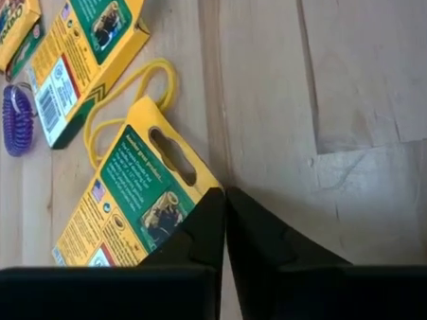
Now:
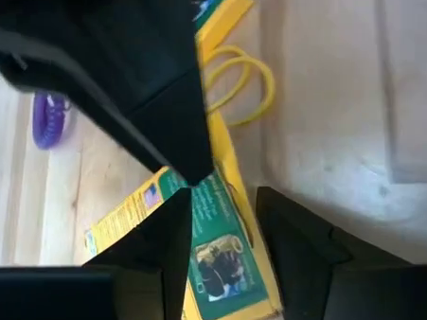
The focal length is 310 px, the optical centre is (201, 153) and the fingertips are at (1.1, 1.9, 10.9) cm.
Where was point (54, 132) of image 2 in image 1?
[24, 138]
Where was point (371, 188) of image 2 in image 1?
[301, 161]
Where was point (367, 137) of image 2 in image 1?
[296, 113]
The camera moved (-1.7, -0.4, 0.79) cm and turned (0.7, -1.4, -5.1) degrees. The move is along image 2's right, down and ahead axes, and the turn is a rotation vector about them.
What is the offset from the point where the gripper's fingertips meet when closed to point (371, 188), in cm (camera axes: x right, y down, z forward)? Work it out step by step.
Match in image 1: (301, 161)
Lens distortion: small
With the camera's turn undone = (301, 161) rotated by (-0.7, 1.4, 5.1) degrees = (308, 174)
Disparity in x = 308 − 371 = -63 px
Pixels from centre = 308 − 201 = 107 px
Depth = (focal length × move right − pixels from centre × move ahead) / disparity = (310 × (-1.7) − 107 × 0.79) / (-63) = (-527 − 84.53) / (-63) = -611.53 / (-63) = 9.7 cm
Right of the camera = (x − centre x) × depth / focal length = (371 − 201) × 9.7 / 310 = 5.3 cm
Down from the camera = (y − centre y) × depth / focal length = (188 − 153) × 9.7 / 310 = 1.1 cm
Offset = (right, down, depth) − fingertips = (5.3, 1.1, 9.7) − (1.1, 1.9, 10.9) = (4.2, -0.8, -1.2) cm
Would closing now pinch that exact spot? maybe
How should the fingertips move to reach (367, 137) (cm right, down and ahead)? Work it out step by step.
Match in image 1: (296, 113)
Lens distortion: small
With the camera's turn undone = (296, 113) rotated by (-0.7, 1.4, 5.1) degrees = (307, 126)
Disparity in x = 307 − 367 = -60 px
Pixels from centre = 307 − 201 = 106 px
Depth = (focal length × move right − pixels from centre × move ahead) / disparity = (310 × (-1.7) − 106 × 0.79) / (-60) = (-527 − 83.74) / (-60) = -610.74 / (-60) = 10.2 cm
Right of the camera = (x − centre x) × depth / focal length = (367 − 201) × 10.2 / 310 = 5.5 cm
Down from the camera = (y − centre y) × depth / focal length = (137 − 153) × 10.2 / 310 = -0.5 cm
Offset = (right, down, depth) − fingertips = (5.5, -0.5, 10.2) − (1.1, 1.9, 10.9) = (4.4, -2.4, -0.7) cm
Would closing now pinch that exact spot? no
